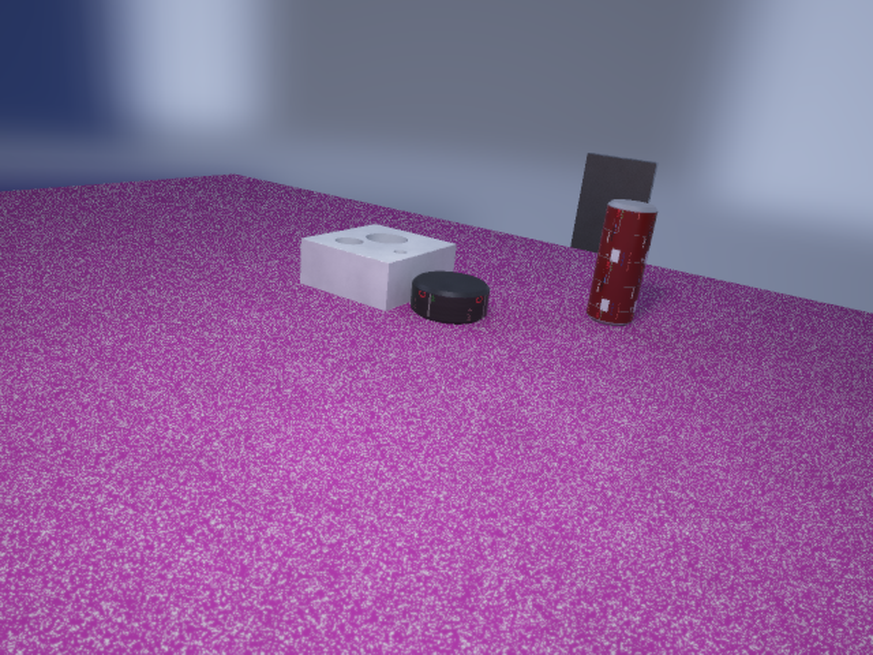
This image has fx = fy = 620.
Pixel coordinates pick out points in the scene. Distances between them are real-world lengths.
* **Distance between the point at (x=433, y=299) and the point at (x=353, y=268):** 100 mm
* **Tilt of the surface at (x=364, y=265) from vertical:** 1 deg
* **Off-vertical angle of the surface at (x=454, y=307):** 0 deg
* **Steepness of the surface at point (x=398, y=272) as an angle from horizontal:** 90 deg
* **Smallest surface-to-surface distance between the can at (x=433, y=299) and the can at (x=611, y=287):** 120 mm
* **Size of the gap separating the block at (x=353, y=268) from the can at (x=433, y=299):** 5 mm
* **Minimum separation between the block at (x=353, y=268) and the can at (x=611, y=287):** 167 mm
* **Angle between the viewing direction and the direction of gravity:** 69 deg
